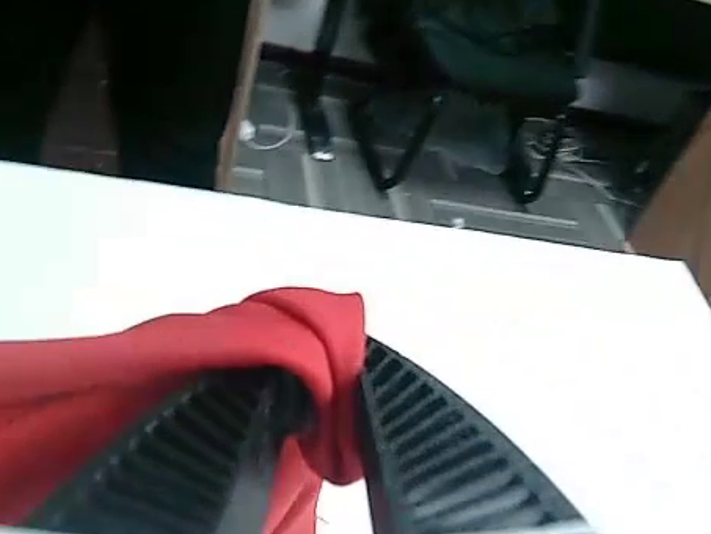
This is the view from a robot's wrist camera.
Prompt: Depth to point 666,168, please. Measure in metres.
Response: About 2.061 metres from the camera.

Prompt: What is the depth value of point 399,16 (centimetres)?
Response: Roughly 183.9 centimetres from the viewpoint.

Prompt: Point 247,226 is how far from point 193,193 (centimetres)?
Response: They're about 5.1 centimetres apart.

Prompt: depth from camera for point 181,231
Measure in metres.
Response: I'd estimate 0.499 metres.

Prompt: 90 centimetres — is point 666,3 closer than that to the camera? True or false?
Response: false

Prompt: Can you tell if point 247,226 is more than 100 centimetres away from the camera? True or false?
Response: false

